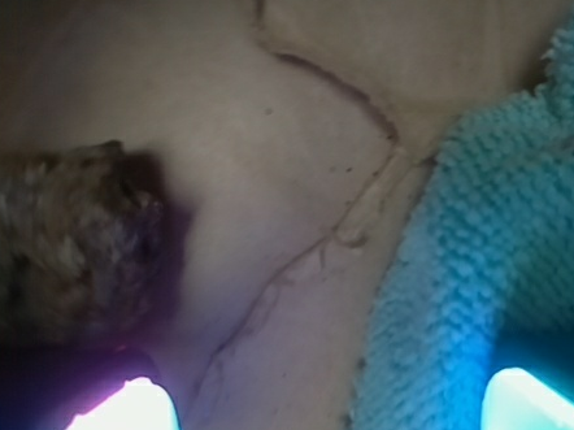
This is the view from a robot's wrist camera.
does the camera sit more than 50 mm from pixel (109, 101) yes
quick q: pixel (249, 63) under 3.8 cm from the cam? no
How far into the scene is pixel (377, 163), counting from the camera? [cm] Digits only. 7.7
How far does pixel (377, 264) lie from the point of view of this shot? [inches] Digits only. 3.1
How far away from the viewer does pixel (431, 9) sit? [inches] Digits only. 3.0
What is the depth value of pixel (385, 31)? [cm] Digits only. 7.7
